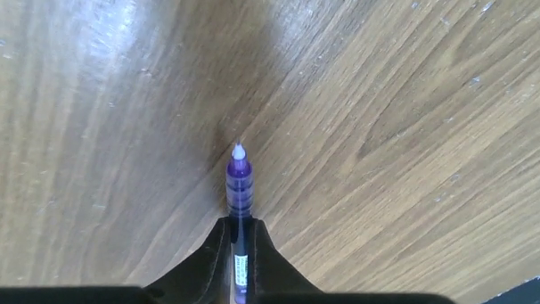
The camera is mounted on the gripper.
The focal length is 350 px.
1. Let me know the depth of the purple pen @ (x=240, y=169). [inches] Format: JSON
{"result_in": 4.9}
